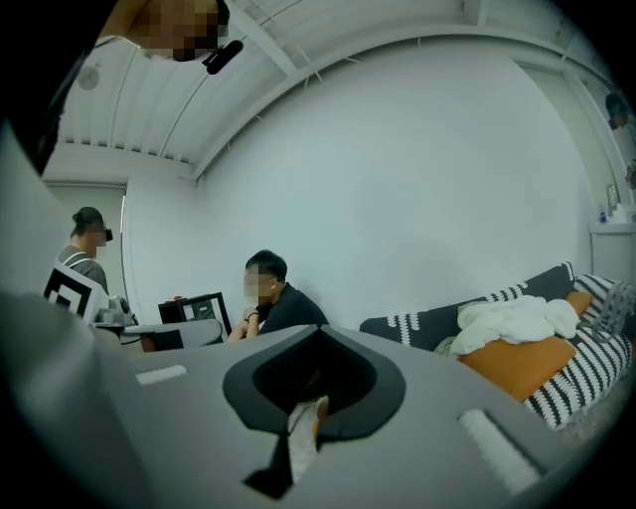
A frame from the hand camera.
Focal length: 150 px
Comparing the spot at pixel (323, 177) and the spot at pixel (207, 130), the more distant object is the spot at pixel (207, 130).
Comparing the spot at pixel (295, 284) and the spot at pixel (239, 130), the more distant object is the spot at pixel (239, 130).
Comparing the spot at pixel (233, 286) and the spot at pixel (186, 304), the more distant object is the spot at pixel (233, 286).
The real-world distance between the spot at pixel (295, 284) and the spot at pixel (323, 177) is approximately 0.80 m.
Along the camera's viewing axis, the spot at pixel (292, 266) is 1.11 m out.
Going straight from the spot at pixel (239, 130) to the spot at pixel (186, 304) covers 1.97 m.
